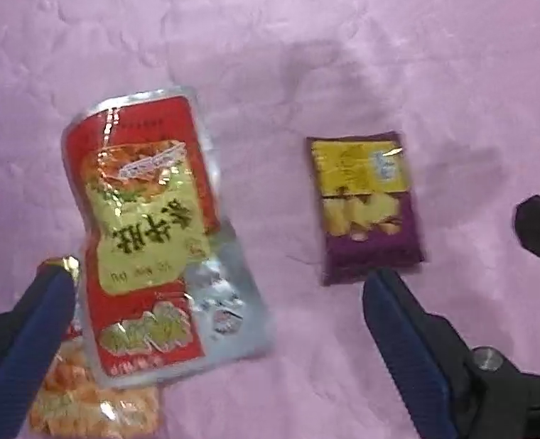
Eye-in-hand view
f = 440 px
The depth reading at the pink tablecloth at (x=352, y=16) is 24.8 centimeters.
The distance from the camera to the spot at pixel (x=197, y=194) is 19.4 centimeters.
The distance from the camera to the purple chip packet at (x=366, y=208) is 20.0 centimeters.
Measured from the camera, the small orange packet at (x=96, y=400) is 16.3 centimeters away.
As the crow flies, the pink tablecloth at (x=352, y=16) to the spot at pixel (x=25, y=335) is 24.9 centimeters.
